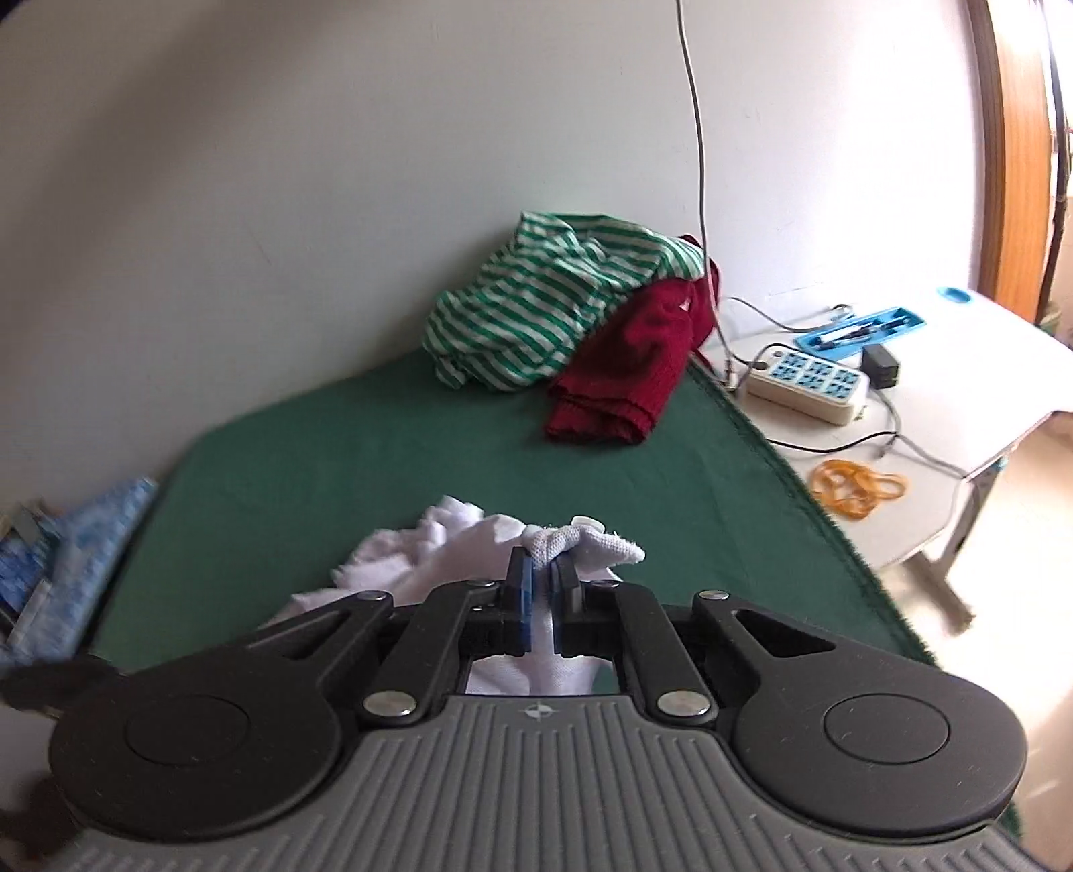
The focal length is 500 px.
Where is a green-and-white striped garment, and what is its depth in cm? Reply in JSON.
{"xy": [508, 331], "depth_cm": 55.1}
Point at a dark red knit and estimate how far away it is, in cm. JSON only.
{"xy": [612, 392], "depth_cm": 48.0}
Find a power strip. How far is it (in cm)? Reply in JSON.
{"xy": [821, 389], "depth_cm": 57.3}
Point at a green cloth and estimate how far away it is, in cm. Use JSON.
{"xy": [277, 495], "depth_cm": 53.1}
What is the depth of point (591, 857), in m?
0.03
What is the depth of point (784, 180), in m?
0.65
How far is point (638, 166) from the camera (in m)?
0.62
